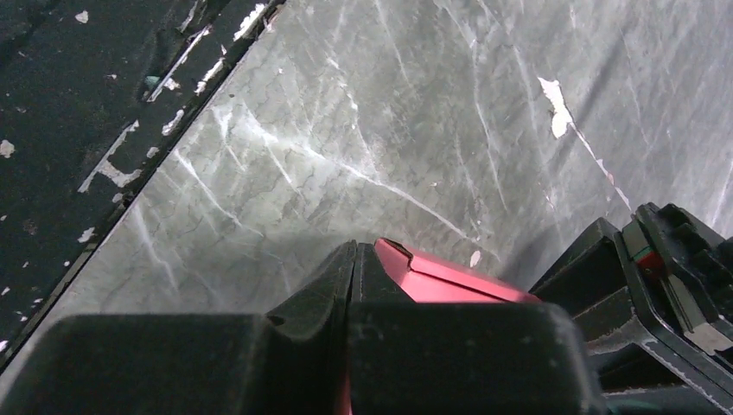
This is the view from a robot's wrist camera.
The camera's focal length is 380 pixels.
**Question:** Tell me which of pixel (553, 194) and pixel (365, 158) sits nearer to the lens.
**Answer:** pixel (365, 158)

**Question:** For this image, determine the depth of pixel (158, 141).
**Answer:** 11.6 cm

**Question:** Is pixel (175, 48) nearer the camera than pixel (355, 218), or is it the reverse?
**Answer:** pixel (175, 48)

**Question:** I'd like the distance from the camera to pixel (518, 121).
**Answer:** 17.4 cm

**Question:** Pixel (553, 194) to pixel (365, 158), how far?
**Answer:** 11.0 cm

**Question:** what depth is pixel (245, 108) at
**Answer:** 12.4 cm

